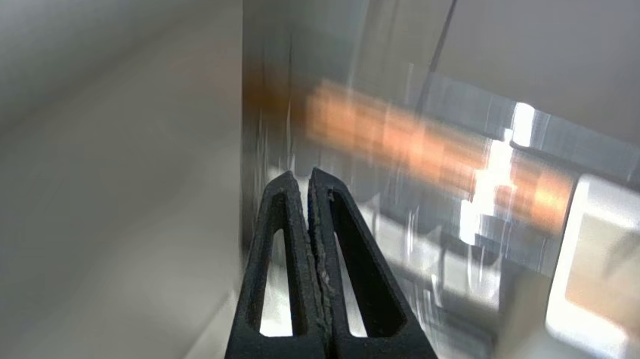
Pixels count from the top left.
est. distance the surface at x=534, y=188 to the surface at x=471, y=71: 24.0 cm
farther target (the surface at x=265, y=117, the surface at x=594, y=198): the surface at x=265, y=117
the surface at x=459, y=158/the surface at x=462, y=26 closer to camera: the surface at x=459, y=158
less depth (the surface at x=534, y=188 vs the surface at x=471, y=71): the surface at x=534, y=188
